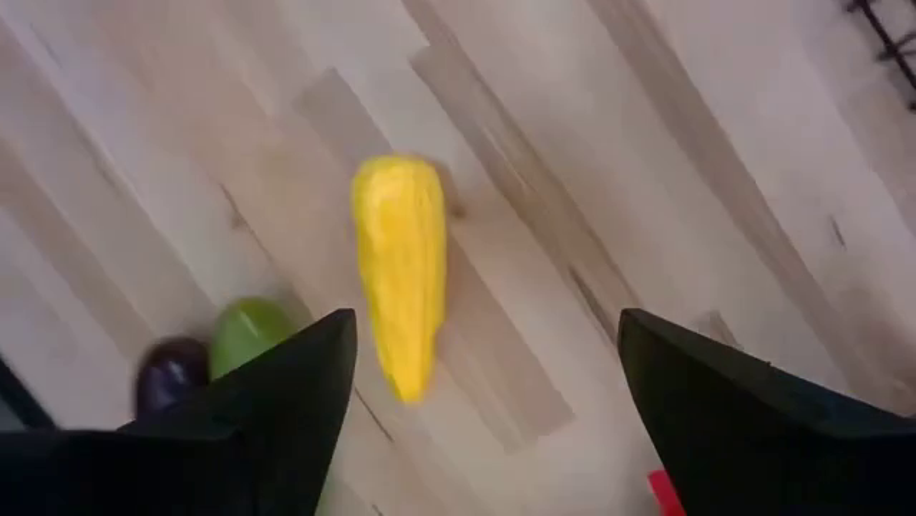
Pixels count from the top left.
Reading the photo left to right like a line of English text, do you come to the dark purple eggplant before or after the photo's centre? Answer: before
If I put my fingers on the right side of the long yellow veggie, from the camera's view, are they between the long yellow veggie and the dark purple eggplant? Answer: no
